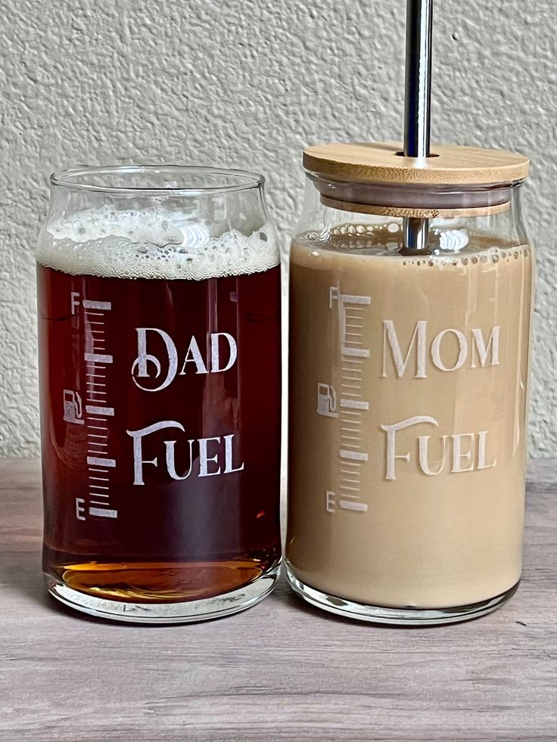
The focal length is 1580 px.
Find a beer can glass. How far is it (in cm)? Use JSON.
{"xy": [407, 384], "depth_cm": 48.0}
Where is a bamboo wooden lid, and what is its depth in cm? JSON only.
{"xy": [412, 168], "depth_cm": 46.5}
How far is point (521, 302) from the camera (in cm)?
49.0
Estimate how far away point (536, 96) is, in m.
0.633
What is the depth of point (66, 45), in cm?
62.6
